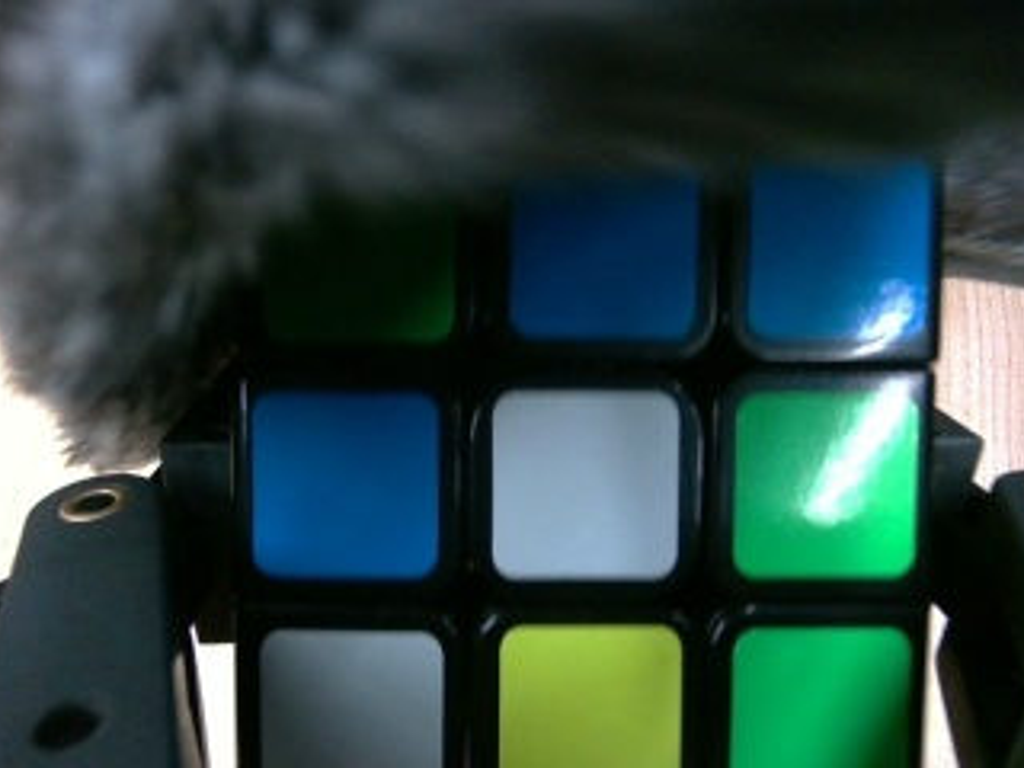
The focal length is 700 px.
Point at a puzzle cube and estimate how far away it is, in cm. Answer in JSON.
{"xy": [587, 481], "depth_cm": 6.7}
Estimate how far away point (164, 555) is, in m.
0.07
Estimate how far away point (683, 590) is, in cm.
6.8
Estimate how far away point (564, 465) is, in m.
0.07
